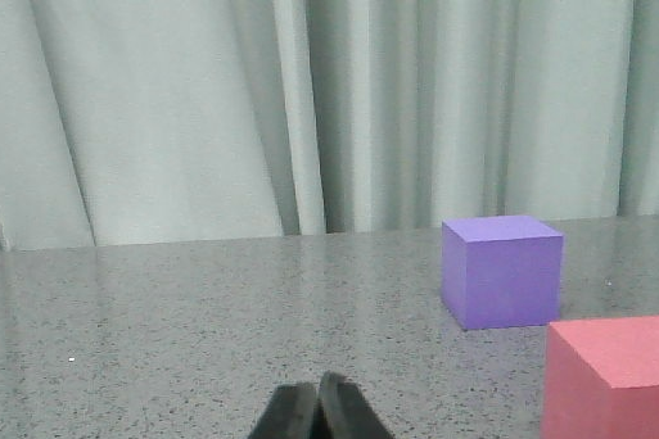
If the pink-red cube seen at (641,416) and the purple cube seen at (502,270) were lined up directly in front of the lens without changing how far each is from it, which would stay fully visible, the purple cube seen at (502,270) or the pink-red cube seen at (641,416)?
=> the pink-red cube
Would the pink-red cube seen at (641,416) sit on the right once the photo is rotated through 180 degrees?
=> no
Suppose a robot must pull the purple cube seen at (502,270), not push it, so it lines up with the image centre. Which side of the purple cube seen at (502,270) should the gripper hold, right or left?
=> left
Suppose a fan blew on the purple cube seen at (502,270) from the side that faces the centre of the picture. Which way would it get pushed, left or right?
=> right
